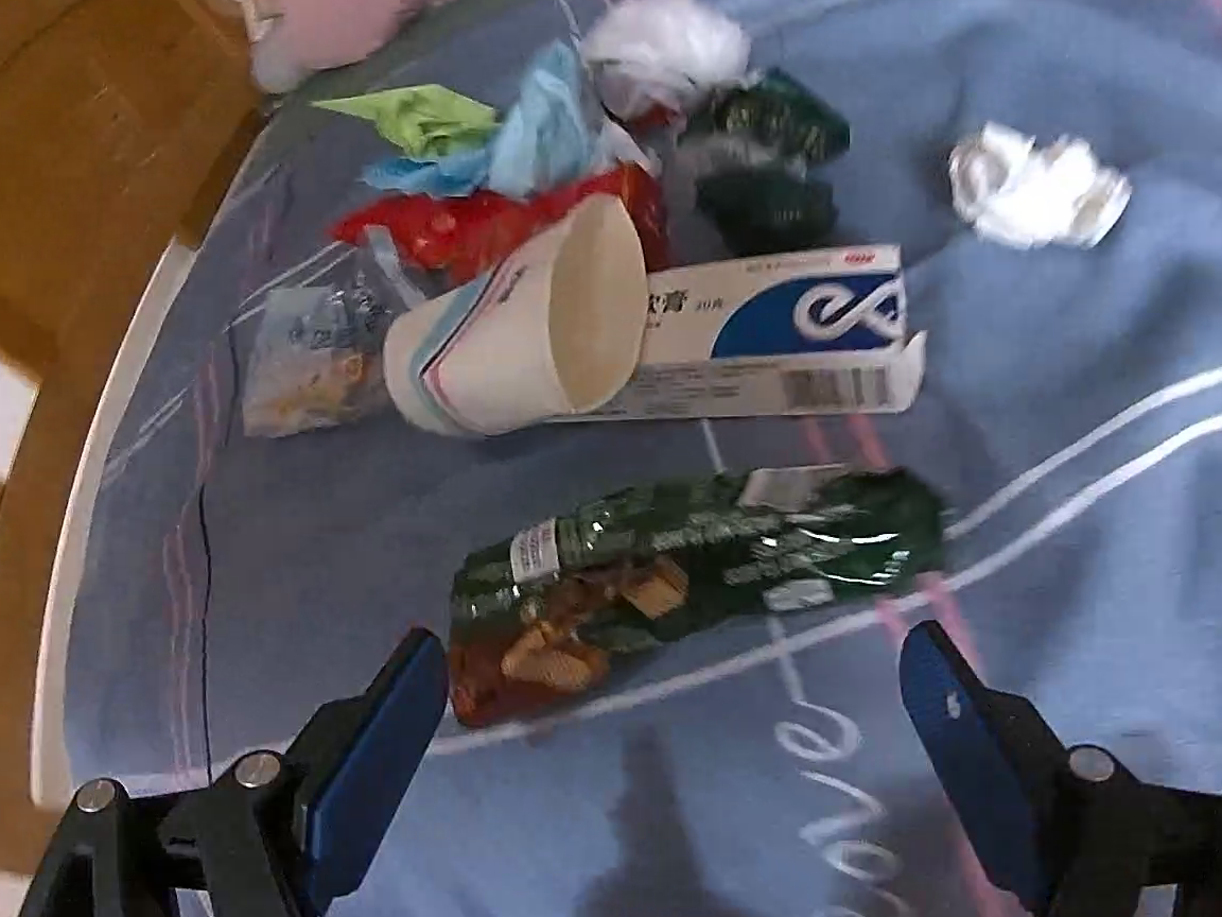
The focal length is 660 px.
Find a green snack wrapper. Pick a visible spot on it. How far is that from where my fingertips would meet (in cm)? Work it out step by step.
Where the fingertips would meet: pixel (687, 639), depth ≈ 12.9 cm
Green snack wrapper: pixel (690, 567), depth ≈ 16.4 cm
Ahead = object depth - fingertip depth = 16.4 - 12.9 = 3.5 cm
Right of the fingertips ≈ 0.1 cm
Down from the fingertips ≈ -0.9 cm
Total distance = √(ahead² + right² + down²) = √(3.5² + 0.1² + (-0.9)²) = 3.6 cm
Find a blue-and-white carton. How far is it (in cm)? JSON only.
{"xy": [785, 344], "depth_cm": 18.6}
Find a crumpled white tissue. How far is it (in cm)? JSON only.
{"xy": [1040, 185], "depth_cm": 17.1}
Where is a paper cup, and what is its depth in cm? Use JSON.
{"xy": [520, 344], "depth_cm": 17.2}
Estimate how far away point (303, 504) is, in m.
0.27
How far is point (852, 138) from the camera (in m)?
0.24
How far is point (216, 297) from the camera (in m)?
0.44
